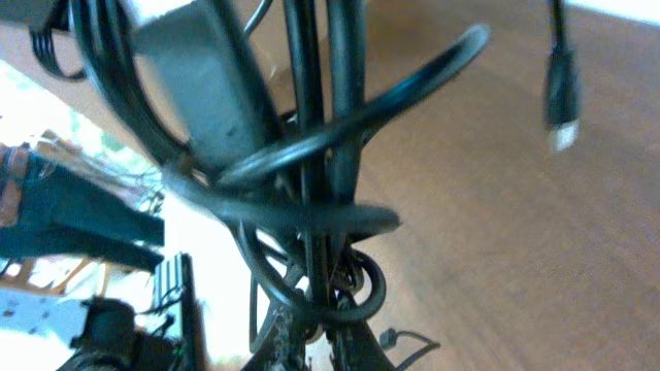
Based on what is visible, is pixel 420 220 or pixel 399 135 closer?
pixel 420 220

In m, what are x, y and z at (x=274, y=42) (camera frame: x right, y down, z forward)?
(-0.124, -0.337, 0.789)

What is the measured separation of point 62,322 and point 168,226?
0.370m

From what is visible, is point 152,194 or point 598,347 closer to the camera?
point 598,347

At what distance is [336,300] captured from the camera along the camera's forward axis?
0.090 metres

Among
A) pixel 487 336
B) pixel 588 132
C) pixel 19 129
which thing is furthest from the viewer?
pixel 19 129

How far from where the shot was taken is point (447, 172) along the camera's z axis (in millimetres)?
436

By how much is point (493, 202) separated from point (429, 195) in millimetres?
77

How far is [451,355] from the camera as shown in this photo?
320 millimetres

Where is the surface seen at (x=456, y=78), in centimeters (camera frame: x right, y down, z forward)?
(20.2, -16.6, 52.2)

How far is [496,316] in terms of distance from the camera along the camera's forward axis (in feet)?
1.045

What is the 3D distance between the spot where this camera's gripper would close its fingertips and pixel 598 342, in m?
0.301

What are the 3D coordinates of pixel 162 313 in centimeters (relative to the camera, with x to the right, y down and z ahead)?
(-25.9, 20.3, 52.3)

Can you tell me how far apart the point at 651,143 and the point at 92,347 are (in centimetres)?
61.9

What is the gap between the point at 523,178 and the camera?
14.96 inches

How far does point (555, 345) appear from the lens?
285 millimetres

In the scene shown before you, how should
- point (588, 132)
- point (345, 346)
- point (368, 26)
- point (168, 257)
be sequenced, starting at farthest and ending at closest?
1. point (368, 26)
2. point (168, 257)
3. point (588, 132)
4. point (345, 346)

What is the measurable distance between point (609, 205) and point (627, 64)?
0.194m

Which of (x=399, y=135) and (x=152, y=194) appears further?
(x=152, y=194)

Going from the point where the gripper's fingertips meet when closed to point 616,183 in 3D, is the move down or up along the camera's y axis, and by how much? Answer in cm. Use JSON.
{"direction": "up", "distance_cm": 3.6}

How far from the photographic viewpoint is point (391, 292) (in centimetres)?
38.6

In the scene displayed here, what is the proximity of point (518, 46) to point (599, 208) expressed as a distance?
0.285m

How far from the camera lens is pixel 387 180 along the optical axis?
1.572 feet

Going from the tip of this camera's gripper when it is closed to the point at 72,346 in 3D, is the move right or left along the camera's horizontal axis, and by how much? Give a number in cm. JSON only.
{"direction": "left", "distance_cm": 26.7}

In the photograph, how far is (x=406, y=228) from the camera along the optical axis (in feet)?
1.381

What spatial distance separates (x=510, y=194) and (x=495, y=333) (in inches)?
6.02

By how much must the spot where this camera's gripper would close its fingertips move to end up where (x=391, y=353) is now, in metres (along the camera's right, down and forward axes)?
(0.067, 0.142, 0.254)
